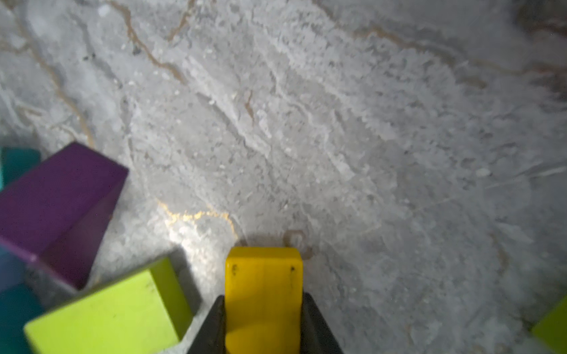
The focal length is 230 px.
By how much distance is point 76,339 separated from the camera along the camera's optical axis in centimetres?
8.1

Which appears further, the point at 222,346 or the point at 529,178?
the point at 529,178

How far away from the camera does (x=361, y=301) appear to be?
0.10 metres

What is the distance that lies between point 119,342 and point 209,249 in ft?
0.15

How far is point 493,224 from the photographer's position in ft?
0.33

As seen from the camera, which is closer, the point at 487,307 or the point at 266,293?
the point at 266,293

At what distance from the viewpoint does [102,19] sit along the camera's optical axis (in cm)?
8.8

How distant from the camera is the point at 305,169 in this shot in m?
0.10

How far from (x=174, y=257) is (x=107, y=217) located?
3.2 cm

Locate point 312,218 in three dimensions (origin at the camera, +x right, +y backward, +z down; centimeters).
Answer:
(1.2, -9.6, 1.6)

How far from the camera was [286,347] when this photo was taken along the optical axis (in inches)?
3.22

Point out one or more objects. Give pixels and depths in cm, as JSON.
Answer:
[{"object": "yellow block", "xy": [262, 272], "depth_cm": 8.1}]

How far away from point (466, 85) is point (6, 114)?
0.19 metres

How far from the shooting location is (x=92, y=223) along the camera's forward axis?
8.2 centimetres

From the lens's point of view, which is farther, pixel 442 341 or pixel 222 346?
pixel 442 341

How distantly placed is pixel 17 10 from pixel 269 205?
13.2 centimetres

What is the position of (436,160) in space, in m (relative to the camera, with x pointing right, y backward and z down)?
(0.062, -0.098, -0.006)

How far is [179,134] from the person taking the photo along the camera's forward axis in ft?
0.30
